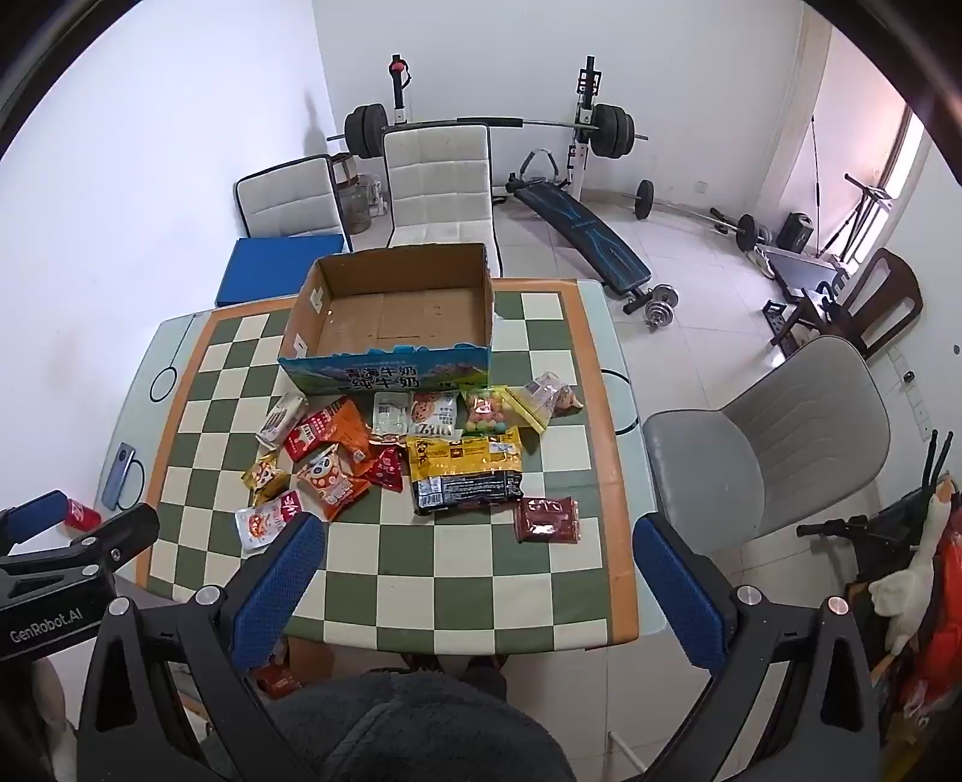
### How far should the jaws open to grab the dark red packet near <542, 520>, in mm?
~59mm

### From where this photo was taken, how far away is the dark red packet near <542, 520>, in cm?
~48.9cm

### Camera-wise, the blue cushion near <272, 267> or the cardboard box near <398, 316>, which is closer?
the cardboard box

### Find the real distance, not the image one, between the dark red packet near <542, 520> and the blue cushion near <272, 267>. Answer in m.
~1.148m

